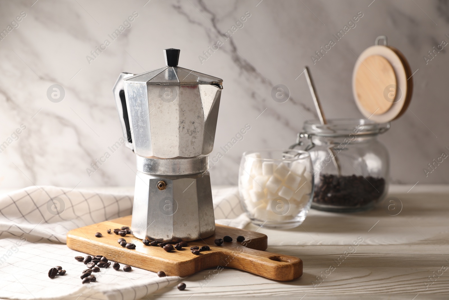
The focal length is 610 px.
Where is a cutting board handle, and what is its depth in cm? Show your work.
Location: (264, 264)
Edges: (222, 256), (302, 270)
Span in the image = sqrt((302 - 222)^2 + (270 - 256)^2) = 81 px
Real span: about 8.4 cm
Depth = focal length * real span / span in the image = 610 * 8.4 / 81 = 63.3 cm
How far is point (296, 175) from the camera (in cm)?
76.2
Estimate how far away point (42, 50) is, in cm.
93.2
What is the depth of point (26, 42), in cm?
92.9
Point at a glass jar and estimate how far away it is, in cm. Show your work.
Location: (347, 164)
Edges: (332, 119), (360, 210)
Span in the image = sqrt((360 - 332)^2 + (210 - 119)^2) = 95 px
Real span: about 12.9 cm
Depth = focal length * real span / span in the image = 610 * 12.9 / 95 = 82.8 cm
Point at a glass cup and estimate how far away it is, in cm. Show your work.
Location: (276, 186)
Edges: (271, 149), (281, 228)
Span in the image = sqrt((281 - 271)^2 + (228 - 149)^2) = 80 px
Real span: about 10.0 cm
Depth = focal length * real span / span in the image = 610 * 10.0 / 80 = 76.2 cm
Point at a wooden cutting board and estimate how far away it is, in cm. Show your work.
Location: (183, 257)
Edges: (67, 240), (302, 264)
Span in the image = sqrt((302 - 67)^2 + (264 - 240)^2) = 236 px
Real span: about 25.4 cm
Depth = focal length * real span / span in the image = 610 * 25.4 / 236 = 65.7 cm
